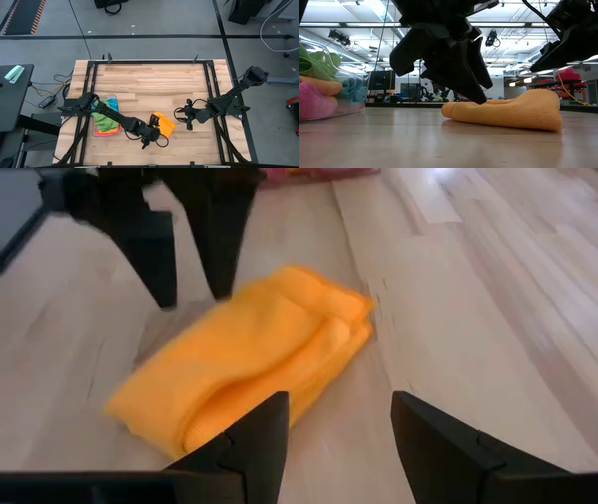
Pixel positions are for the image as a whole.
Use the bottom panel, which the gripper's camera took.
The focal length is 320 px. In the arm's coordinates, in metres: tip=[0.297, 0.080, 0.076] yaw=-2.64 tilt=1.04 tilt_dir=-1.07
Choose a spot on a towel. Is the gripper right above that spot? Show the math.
Towel: at (248, 357)
Spot straight below the gripper: (334, 486)
Offset right in the picture ≈ -0.054 m
Offset up in the picture ≈ 0.071 m
Picture right, in the arm's axes = (cos(yaw), sin(yaw)) = (cos(-2.64), sin(-2.64)) = (-0.877, -0.481)
Picture up, in the arm's axes = (-sin(yaw), cos(yaw)) = (0.481, -0.877)
Move = offset right × picture right + offset up × picture up = -0.054 × (-0.877, -0.481) + 0.071 × (0.481, -0.877) = (0.082, -0.036) m
New position = tip + move = (0.297, 0.080) + (0.082, -0.036) = (0.379, 0.044) m
Length of the move = √(0.082² + (-0.036)²) = 0.090 m
Lined up (within 0.02 m)? 0.090 ≥ 0.02, so no
